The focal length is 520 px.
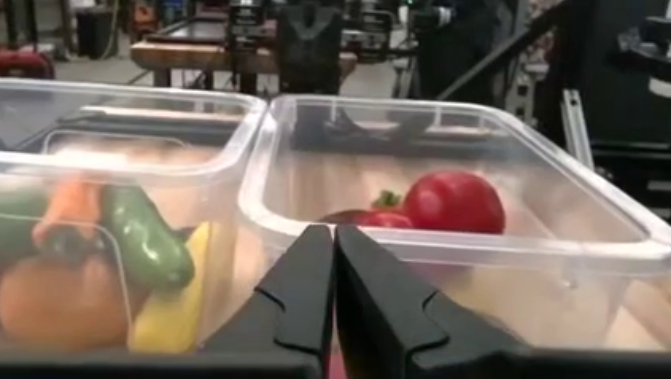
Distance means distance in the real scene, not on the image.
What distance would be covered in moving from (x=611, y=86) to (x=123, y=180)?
3610 millimetres

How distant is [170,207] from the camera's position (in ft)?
0.856

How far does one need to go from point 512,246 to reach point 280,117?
0.212 meters

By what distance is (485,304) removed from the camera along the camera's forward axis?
0.227 metres

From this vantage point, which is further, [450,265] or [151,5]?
[151,5]

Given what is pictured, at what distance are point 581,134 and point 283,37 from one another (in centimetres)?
43.6

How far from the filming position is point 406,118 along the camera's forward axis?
1.415ft

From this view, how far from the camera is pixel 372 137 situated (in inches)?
17.29

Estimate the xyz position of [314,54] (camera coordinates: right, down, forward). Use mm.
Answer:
(-24, -143, 541)

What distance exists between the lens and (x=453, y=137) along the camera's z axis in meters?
0.435

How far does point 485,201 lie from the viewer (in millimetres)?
342

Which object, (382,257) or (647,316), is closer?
(382,257)

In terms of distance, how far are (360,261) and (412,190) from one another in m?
0.269

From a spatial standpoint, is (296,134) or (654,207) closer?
(296,134)

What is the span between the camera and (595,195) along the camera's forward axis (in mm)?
269

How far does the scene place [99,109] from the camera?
416 millimetres

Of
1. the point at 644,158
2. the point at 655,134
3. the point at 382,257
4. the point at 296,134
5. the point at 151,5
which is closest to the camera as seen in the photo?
the point at 382,257

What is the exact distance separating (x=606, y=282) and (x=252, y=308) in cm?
19.8

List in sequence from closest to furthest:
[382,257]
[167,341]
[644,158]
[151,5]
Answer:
[382,257] < [167,341] < [644,158] < [151,5]

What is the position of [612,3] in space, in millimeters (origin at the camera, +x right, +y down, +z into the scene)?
(1722, -1159, 3295)

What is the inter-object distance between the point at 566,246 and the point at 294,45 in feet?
1.274

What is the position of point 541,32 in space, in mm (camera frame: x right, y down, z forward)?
(279, -214, 716)

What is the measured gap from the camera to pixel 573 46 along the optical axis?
72.8 centimetres
